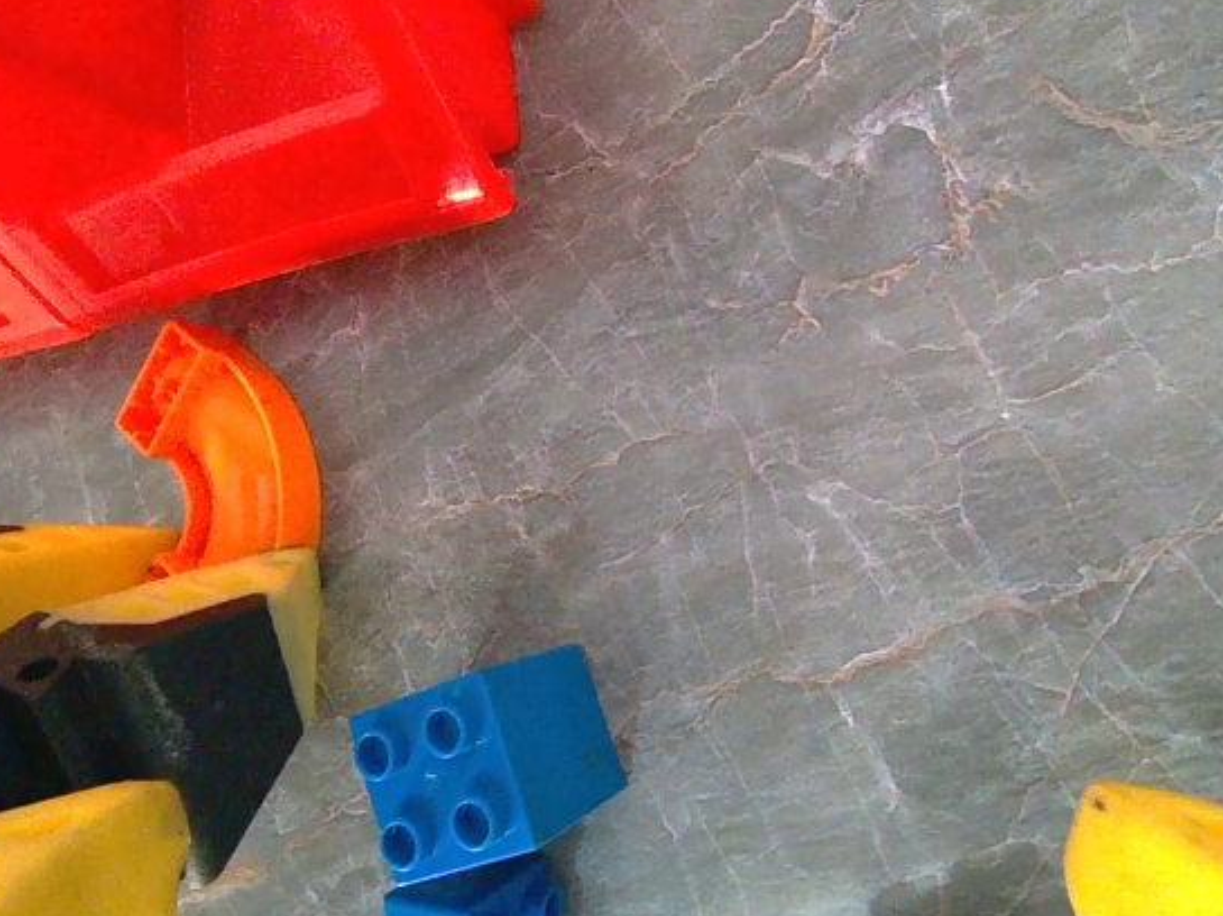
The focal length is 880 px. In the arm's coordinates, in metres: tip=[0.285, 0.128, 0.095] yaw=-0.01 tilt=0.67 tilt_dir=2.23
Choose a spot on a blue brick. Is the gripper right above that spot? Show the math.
Blue brick: at (479, 766)
Spot straight below the gripper: (816, 702)
Error right in the image ≈ -0.052 m
Error up in the image ≈ -0.010 m
Image right, in the arm's axes = (cos(yaw), sin(yaw)) = (cos(-0.01), sin(-0.01)) = (1.000, -0.010)
Image up, in the arm's axes = (-sin(yaw), cos(yaw)) = (0.010, 1.000)
Move = error right × image right + error up × image up = -0.052 × (1.000, -0.010) + (-0.010) × (0.010, 1.000) = (-0.052, -0.009) m
Goal = tip + move = (0.285, 0.128) + (-0.052, -0.009) = (0.233, 0.119) m
Distance to move = √((-0.052)² + (-0.009)²) = 0.053 m
Lined up (within 0.02 m)? 0.053 ≥ 0.02, so no
